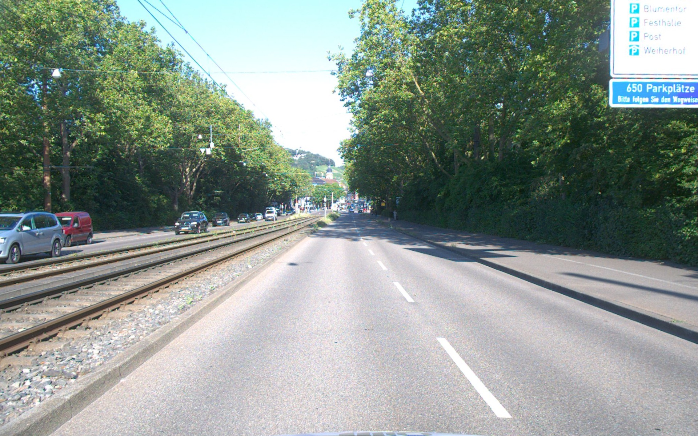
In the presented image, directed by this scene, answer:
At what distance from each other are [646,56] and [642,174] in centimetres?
621

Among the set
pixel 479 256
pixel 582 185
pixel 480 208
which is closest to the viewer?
pixel 479 256

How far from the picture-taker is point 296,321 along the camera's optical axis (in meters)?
8.22

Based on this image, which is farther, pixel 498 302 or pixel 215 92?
pixel 215 92

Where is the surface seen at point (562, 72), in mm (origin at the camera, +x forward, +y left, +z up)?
(18899, -6701, 4360)

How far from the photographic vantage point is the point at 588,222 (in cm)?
2147

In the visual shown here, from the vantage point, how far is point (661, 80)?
11.2 m

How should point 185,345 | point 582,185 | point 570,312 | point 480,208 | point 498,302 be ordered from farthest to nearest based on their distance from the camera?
1. point 480,208
2. point 582,185
3. point 498,302
4. point 570,312
5. point 185,345

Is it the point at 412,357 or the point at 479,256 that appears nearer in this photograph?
the point at 412,357

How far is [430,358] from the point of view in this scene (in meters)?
6.06

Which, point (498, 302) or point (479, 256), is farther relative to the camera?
point (479, 256)

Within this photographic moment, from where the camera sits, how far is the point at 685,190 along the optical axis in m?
16.7

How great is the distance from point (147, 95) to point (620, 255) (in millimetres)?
38440

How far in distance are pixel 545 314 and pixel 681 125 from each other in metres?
7.47

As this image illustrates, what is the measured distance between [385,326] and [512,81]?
20306 mm

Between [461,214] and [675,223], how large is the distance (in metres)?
29.9

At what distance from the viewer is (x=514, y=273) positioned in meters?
15.4

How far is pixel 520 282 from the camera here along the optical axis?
44.7 feet

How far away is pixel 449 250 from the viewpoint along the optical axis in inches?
971

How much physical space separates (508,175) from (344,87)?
1135cm

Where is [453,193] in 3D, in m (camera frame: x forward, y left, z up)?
(46.08, -7.72, 1.61)

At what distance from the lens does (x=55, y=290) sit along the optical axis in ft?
33.1

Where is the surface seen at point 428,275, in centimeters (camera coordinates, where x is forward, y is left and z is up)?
(1460, -183, -144)
